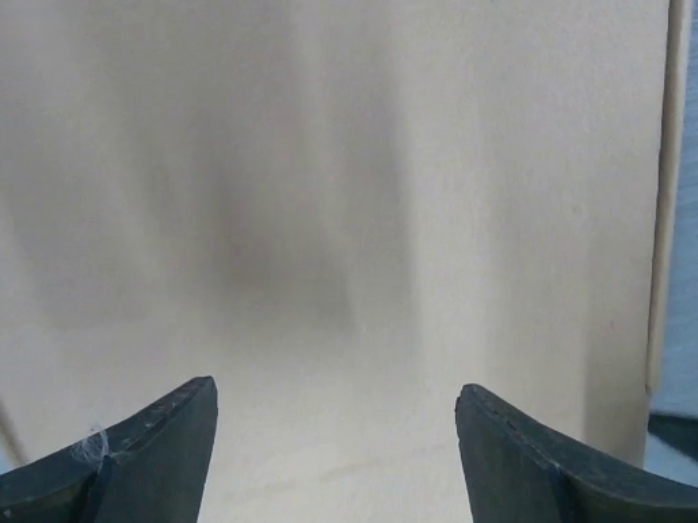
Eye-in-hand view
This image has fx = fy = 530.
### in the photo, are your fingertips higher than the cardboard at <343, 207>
no

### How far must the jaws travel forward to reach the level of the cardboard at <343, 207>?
2.9 inches

